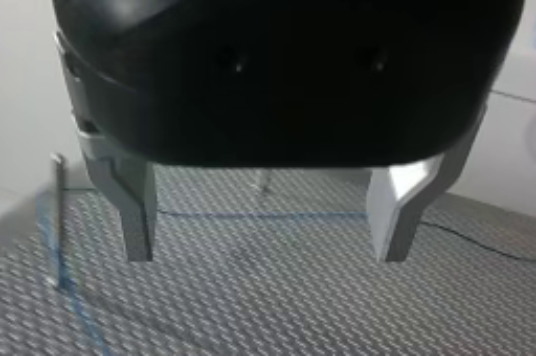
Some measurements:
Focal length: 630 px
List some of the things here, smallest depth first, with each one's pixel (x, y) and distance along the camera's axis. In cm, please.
1. metal post: [59, 164], 59.6 cm
2. metal post: [264, 179], 93.9 cm

